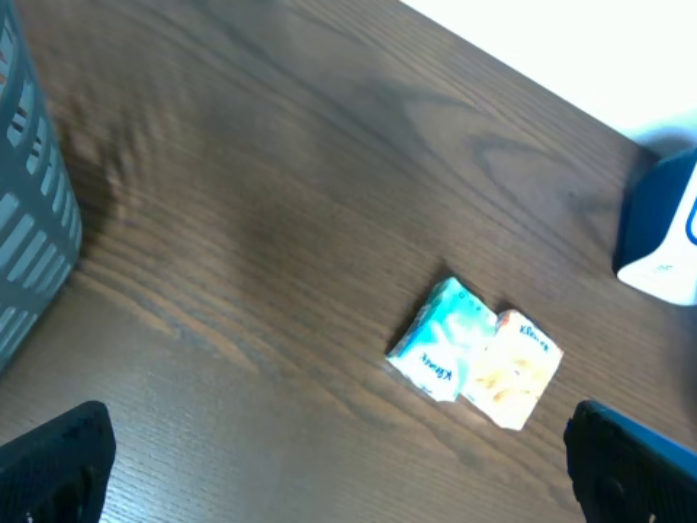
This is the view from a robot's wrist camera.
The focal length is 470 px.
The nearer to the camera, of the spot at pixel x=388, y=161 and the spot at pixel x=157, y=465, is the spot at pixel x=157, y=465.
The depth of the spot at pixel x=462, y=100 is 42.9 centimetres.
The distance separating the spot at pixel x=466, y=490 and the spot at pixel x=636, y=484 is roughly 30.8 centimetres.
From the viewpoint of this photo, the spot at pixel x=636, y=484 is 7.1 centimetres away.
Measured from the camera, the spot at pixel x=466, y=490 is 34.5 centimetres away.
